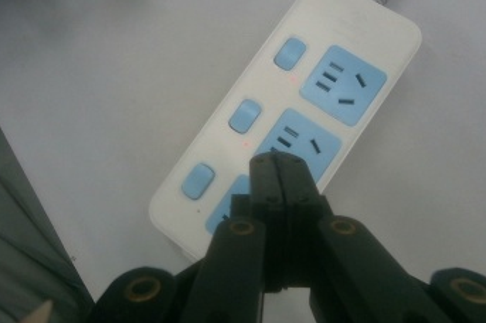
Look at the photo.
A person faces the camera. To push the white power strip near 299,106 toward the blue switch near 199,180, which way should they slide it, their right or left?
=> Right
Counting pixel columns from the left edge, does the blue switch near 199,180 sit in a higher-numbered column than the white power strip near 299,106?
=> No
